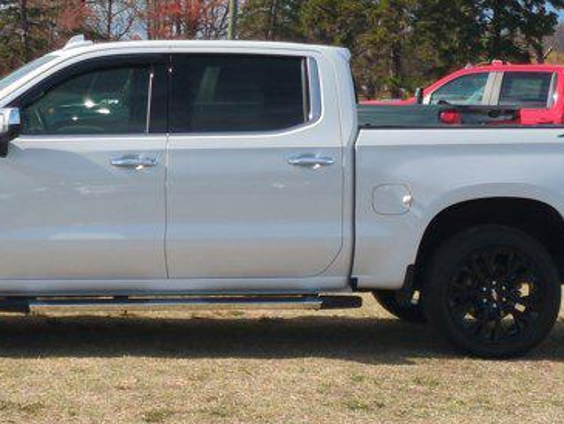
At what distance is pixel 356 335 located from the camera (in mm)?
8299

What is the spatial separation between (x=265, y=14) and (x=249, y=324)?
48935 mm

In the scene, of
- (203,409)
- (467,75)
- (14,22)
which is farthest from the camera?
(14,22)

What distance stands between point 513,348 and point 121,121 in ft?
8.82

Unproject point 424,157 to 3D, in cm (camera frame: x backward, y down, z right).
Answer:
(-724, -32, 82)

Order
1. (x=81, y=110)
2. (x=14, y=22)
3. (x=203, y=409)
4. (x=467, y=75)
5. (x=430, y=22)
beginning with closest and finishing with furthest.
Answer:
(x=203, y=409), (x=81, y=110), (x=467, y=75), (x=430, y=22), (x=14, y=22)

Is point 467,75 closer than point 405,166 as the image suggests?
No

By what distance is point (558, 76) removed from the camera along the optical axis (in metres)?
15.1

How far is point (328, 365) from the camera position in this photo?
716 centimetres

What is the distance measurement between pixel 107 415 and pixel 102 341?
6.38 ft

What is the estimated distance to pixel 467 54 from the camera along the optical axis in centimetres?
4617

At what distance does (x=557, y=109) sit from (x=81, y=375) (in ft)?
31.3

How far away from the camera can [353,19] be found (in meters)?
47.8

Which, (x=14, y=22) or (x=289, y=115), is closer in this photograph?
(x=289, y=115)

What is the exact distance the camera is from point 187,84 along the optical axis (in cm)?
722

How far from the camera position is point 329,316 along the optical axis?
9027mm

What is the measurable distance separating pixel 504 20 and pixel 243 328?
39.6 m

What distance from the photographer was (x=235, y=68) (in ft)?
24.0

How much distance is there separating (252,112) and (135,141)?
2.37 ft

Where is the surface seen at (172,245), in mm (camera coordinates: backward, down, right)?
(-6999, 189, -624)

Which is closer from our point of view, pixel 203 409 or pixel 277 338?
pixel 203 409

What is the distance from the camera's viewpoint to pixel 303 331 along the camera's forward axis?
8355 mm

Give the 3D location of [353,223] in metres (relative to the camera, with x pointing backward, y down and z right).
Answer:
(-7.19, 0.07, 0.41)
